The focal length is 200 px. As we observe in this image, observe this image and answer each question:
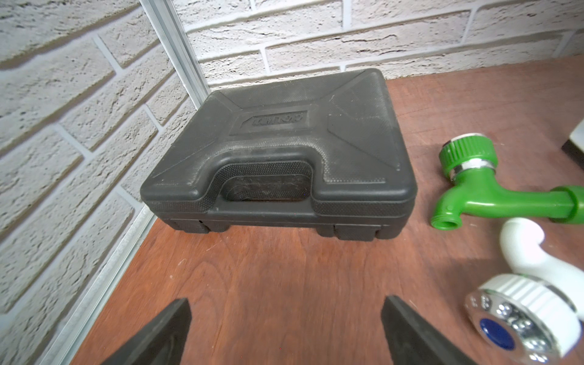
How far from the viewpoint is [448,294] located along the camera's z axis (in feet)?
0.473

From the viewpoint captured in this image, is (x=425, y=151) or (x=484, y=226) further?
(x=425, y=151)

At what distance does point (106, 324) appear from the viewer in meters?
0.180

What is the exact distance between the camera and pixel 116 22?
0.280m

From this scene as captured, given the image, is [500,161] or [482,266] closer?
[482,266]

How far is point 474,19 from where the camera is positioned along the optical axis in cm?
29.8

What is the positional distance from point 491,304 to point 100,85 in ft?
1.395

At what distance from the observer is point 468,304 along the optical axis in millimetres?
128

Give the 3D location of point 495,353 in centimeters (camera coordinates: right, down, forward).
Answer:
(12.5, 9.4, 12.2)

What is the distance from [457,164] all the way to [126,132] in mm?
403

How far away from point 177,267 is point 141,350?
15.4 cm

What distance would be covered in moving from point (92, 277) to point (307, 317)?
278 millimetres

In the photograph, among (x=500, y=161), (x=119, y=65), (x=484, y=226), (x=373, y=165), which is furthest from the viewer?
(x=119, y=65)

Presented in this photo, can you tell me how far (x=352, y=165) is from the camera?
0.150 m

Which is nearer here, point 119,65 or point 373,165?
point 373,165

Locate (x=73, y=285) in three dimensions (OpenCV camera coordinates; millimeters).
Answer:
(-248, 108, 235)

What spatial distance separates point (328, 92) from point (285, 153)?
0.308 feet

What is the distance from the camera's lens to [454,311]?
0.452 ft

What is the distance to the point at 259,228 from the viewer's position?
0.681ft

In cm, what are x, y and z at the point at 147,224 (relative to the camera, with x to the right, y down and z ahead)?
(-20.7, 5.3, 30.1)

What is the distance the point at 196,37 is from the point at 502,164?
0.481 metres

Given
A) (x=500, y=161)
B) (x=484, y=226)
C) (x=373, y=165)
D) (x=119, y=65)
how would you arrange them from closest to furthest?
1. (x=373, y=165)
2. (x=484, y=226)
3. (x=500, y=161)
4. (x=119, y=65)

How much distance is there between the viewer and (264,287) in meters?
0.172
